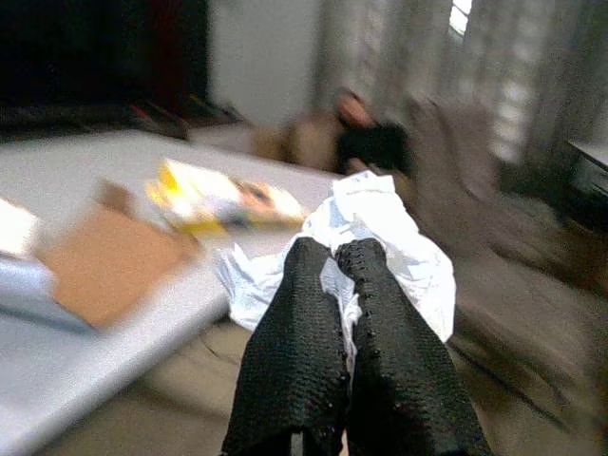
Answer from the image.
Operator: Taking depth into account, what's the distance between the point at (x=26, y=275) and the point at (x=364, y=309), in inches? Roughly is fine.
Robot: 10 inches
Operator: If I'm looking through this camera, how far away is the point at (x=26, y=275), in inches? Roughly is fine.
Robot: Looks like 10 inches.
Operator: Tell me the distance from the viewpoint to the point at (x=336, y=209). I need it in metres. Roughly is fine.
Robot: Depth: 0.11 metres.
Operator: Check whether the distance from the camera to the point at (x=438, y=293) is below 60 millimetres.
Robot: No
